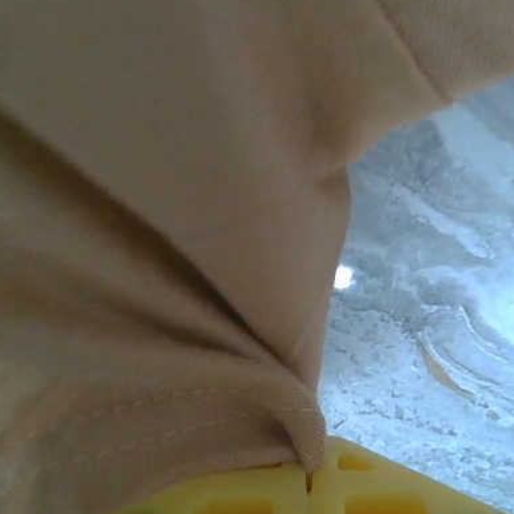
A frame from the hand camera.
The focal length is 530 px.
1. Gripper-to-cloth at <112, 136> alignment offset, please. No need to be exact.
2 centimeters to the left, then 6 centimeters up
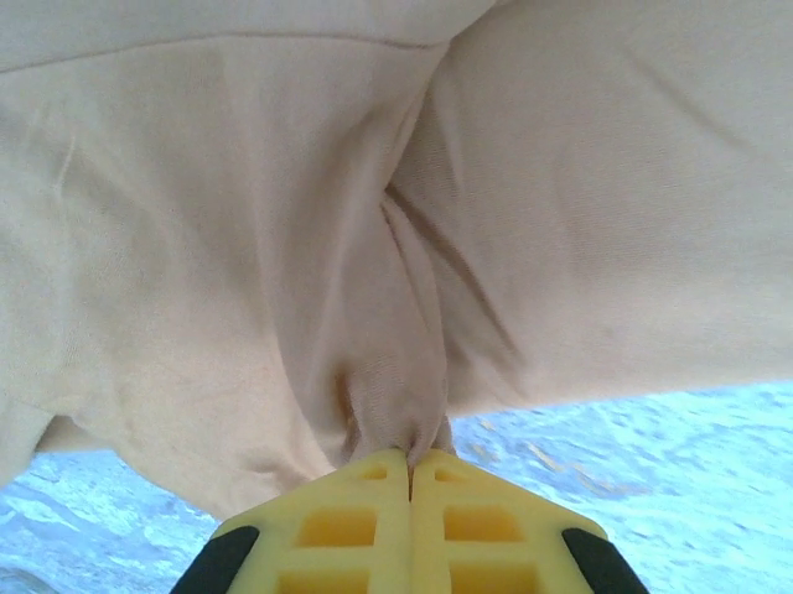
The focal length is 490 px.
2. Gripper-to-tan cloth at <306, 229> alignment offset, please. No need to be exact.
2 centimeters to the left, then 4 centimeters up
